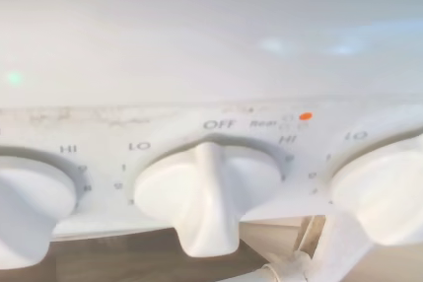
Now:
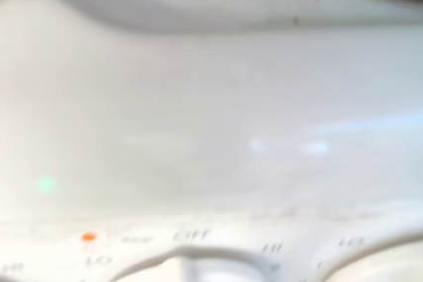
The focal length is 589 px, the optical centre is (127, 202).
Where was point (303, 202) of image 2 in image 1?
[66, 106]
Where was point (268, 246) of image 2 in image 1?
[62, 147]
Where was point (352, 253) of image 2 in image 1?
[147, 158]
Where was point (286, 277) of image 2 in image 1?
[99, 179]
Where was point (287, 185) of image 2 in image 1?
[41, 89]
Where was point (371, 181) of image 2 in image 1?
[118, 89]
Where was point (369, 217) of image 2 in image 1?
[140, 123]
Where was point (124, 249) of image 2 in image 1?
out of view
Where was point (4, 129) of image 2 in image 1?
out of view
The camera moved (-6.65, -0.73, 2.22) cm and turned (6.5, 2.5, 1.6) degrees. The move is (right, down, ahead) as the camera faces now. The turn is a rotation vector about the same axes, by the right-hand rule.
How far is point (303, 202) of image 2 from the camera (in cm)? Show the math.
In image 1: (66, 106)
Lens distortion: small
With the camera's turn undone = (66, 106) rotated by (-6.5, -2.5, -1.6) degrees = (39, 175)
Parallax in x = 39 − 303 = -264 px
Pixels from centre = 39 − 127 = -88 px
Depth = (focal length × move right − pixels from centre × move ahead) ÷ parallax = (589 × (-6.65) − (-88) × 2.22) ÷ (-264) = (-3916.85 − (-195.36)) ÷ (-264) = -3721.49 ÷ (-264) = 14.1 cm
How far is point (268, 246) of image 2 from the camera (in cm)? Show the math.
In image 1: (62, 147)
Lens distortion: small
With the camera's turn undone = (62, 147) rotated by (-6.5, -2.5, -1.6) degrees = (36, 216)
Parallax in x = 36 − 268 = -232 px
Pixels from centre = 36 − 127 = -91 px
Depth = (focal length × move right − pixels from centre × move ahead) ÷ parallax = (589 × (-6.65) − (-91) × 2.22) ÷ (-232) = (-3916.85 − (-202.02)) ÷ (-232) = -3714.83 ÷ (-232) = 16.0 cm
